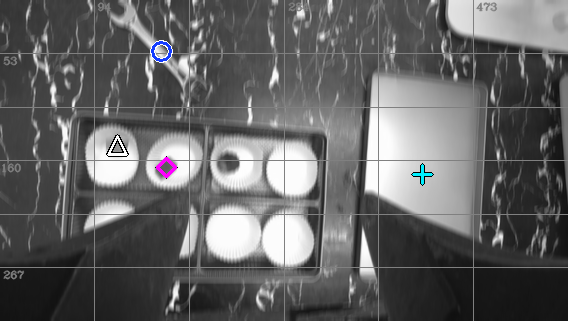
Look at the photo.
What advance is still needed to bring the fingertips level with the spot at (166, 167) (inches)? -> 6.4 inches.
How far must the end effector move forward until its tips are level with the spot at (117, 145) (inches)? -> About 7.0 inches, forward only.
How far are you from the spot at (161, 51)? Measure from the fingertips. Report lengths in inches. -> My estimate: 14.0 inches.
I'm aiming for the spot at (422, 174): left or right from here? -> I'd say right.
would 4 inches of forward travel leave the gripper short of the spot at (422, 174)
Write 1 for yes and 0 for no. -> 1
